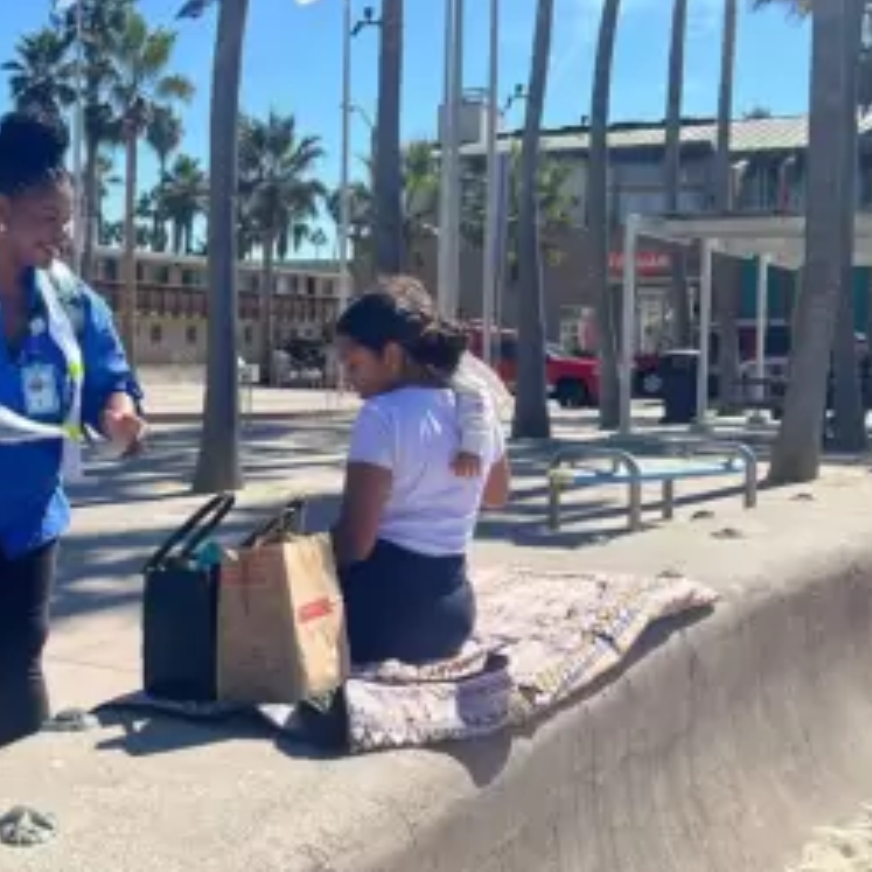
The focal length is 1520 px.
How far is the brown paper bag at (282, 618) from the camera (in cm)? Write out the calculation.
Opposite edges: (289, 536), (289, 703)
True size ≈ 36.6 cm
Size in pixels = 703 - 536 = 167 px
Depth = focal length · true size / size in pixels = 1520 · 36.6 / 167 = 333.1 cm
